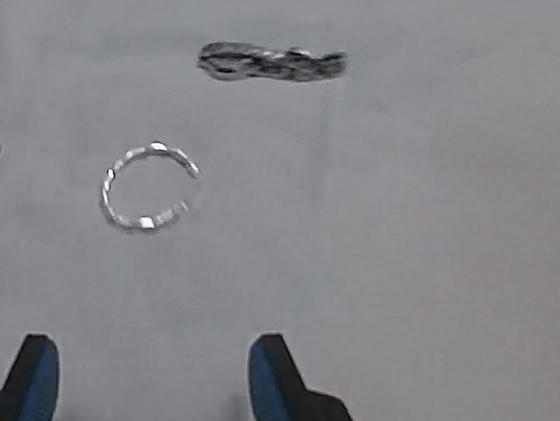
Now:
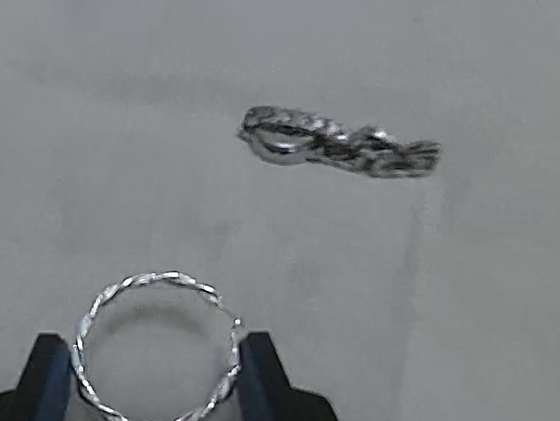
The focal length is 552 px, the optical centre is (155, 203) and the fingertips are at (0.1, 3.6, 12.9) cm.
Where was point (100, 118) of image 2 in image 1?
[94, 66]
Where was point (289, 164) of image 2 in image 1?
[235, 80]
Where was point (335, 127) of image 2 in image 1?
[268, 51]
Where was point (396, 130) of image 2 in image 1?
[314, 46]
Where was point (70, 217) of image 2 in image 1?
[75, 134]
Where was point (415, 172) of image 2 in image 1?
[329, 75]
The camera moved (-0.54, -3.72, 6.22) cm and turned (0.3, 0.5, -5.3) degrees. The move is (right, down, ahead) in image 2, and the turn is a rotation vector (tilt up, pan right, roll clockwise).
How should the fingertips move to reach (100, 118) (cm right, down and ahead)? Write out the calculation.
In image 1: (94, 66)
Lens distortion: too large to triangulate
Depth by eye ~ 20.2 cm
Right of the camera = (x - centre x) * depth / focal length = (100 - 155) * 20.2 / 552 = -2.0 cm
Down from the camera = (y - centre y) * depth / focal length = (118 - 203) * 20.2 / 552 = -3.1 cm
Offset = (right, down, depth) - fingertips = (-2.0, -3.1, 20.2) - (0.1, 3.6, 12.9) = (-2.1, -6.7, 7.3) cm
Would closing now pinch that exact spot? no
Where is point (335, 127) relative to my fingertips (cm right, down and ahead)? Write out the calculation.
In image 1: (268, 51)
Lens distortion: too large to triangulate
Depth by eye ~ 17.6 cm
Right of the camera ~ 6.0 cm
Down from the camera ~ -2.5 cm
Offset = (right, down, depth) - fingertips = (6.0, -2.5, 17.6) - (0.1, 3.6, 12.9) = (5.9, -6.1, 4.7) cm
Would closing now pinch that exact spot? no
